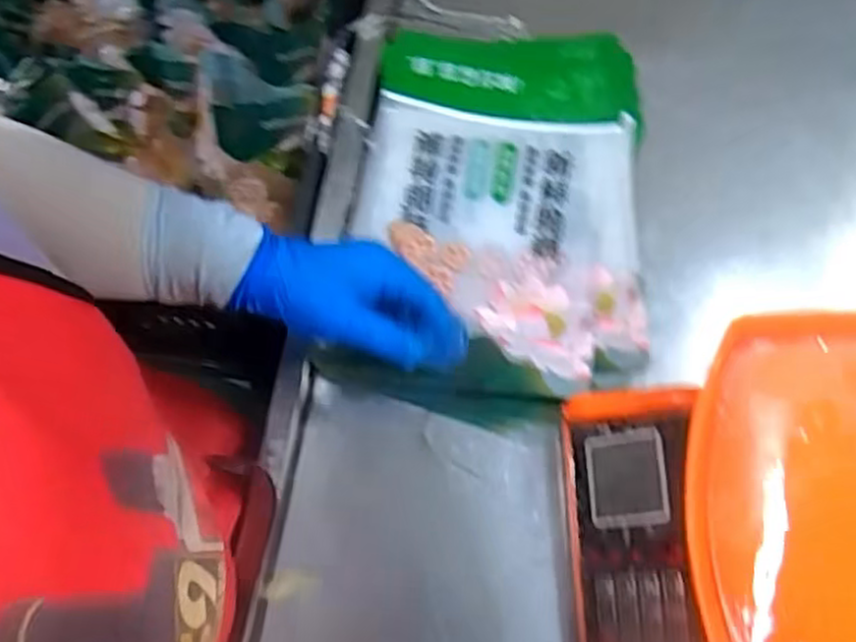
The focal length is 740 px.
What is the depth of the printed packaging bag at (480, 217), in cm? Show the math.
Edges: (499, 36), (497, 404)
Actual size ≈ 29.4 cm
Apparent size = √((499 − 497)² + (404 − 36)²) = 368 px
Depth = focal length × actual size ÷ apparent size = 740 × 29.4 ÷ 368 = 59.1 cm
